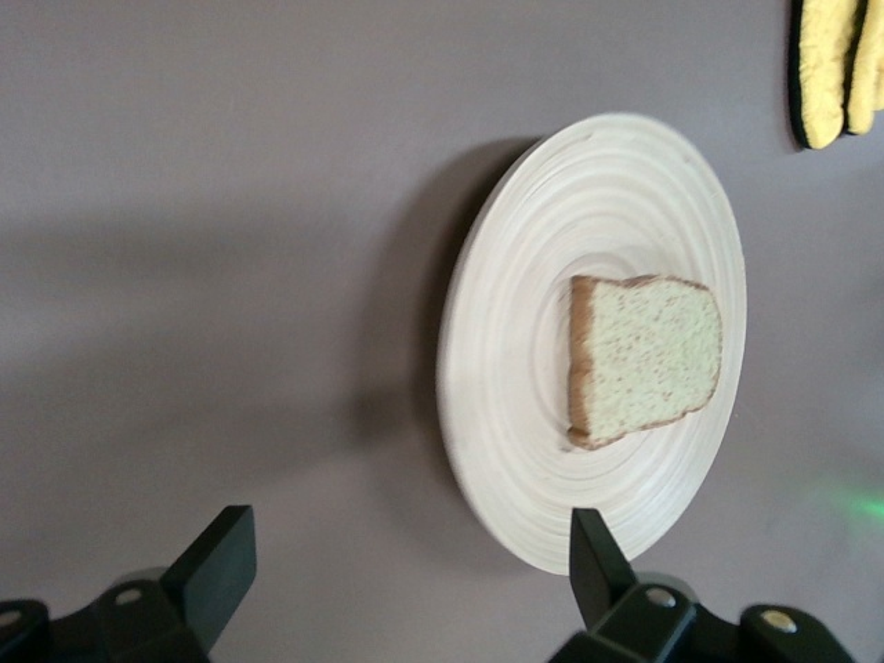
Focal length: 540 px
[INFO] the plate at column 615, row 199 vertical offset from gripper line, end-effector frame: Up by 13.7cm.
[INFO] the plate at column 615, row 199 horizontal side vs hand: Right.
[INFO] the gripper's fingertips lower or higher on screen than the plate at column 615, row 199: Lower.
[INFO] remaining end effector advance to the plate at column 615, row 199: 20.4cm.
